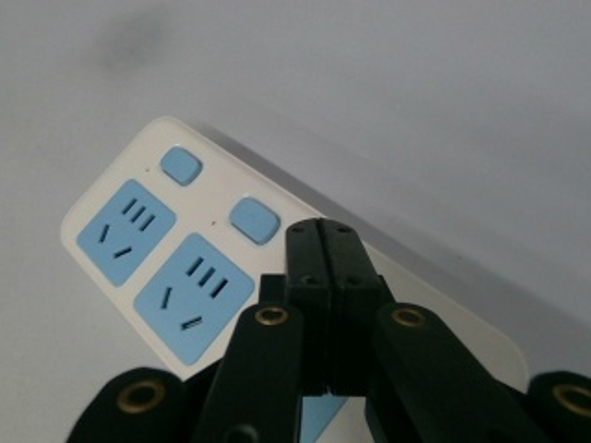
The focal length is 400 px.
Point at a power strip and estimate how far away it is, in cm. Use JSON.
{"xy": [180, 218], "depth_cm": 14.8}
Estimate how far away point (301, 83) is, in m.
0.191
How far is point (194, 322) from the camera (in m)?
0.131
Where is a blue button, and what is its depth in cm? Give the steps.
Location: (253, 218)
Edge pixels: (244, 232), (266, 206)
Size in the image = sqrt((266 - 244)**2 + (232 - 206)**2) = 34 px
Physical size ~ 1.1 cm
Depth = focal length * physical size / size in the image = 400 * 1.1 / 34 = 12.9 cm
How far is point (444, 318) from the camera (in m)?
0.104
